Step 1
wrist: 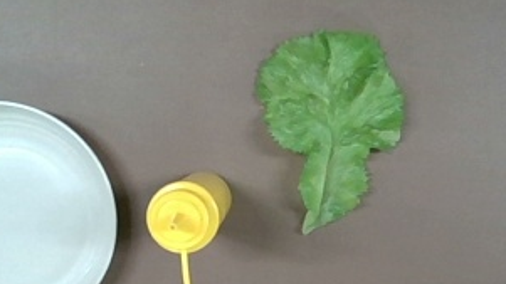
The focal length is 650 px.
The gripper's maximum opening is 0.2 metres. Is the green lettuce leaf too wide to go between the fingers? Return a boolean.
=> False
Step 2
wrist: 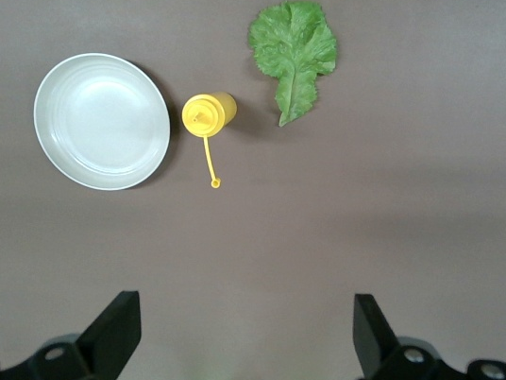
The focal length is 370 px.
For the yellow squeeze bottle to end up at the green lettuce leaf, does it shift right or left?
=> Right.
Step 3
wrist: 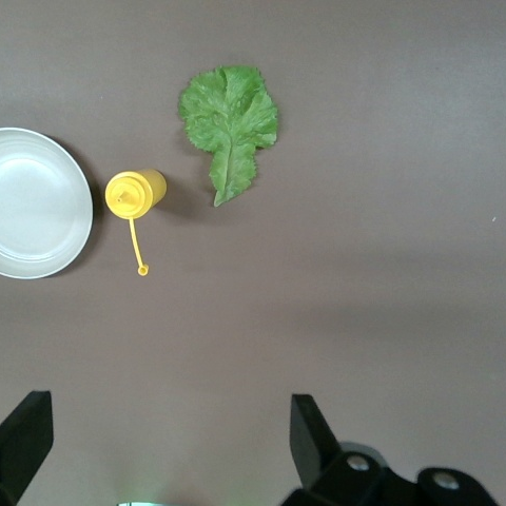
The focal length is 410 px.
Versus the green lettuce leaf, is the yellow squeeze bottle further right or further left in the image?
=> Left.
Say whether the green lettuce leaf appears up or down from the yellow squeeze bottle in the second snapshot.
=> Up.
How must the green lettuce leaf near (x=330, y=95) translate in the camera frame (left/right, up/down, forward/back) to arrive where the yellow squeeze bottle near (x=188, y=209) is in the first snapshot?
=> 0.099 metres to the left / 0.095 metres down / 0.125 metres back.
